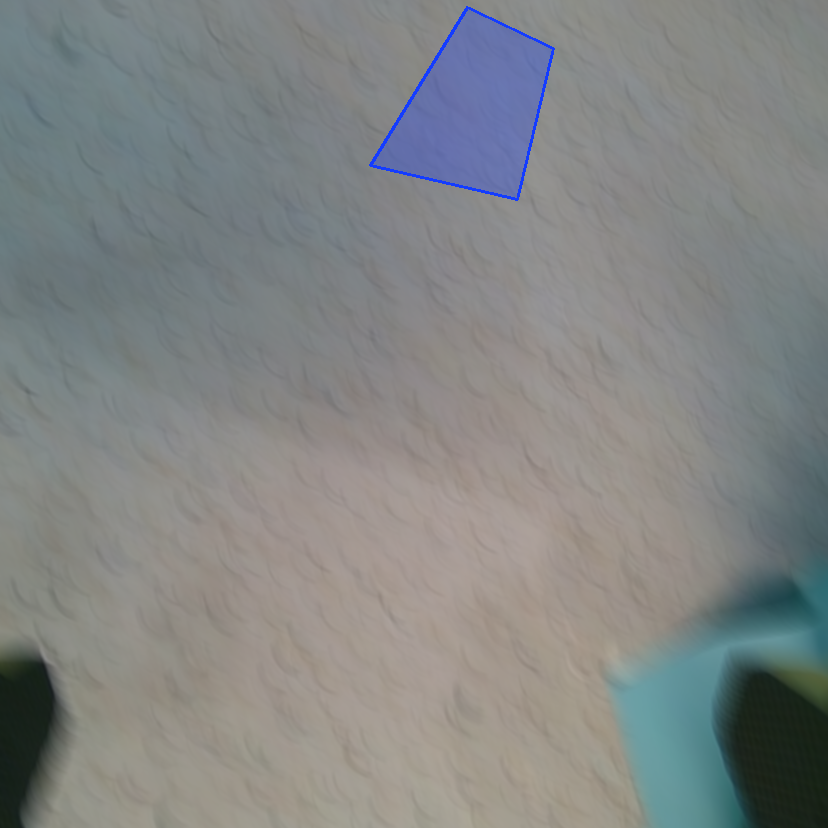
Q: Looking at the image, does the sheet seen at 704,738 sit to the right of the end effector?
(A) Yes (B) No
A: (A) Yes
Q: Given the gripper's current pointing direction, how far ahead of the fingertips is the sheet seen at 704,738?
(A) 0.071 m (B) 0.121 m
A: (B) 0.121 m
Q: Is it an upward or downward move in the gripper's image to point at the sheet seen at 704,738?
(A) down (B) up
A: (A) down
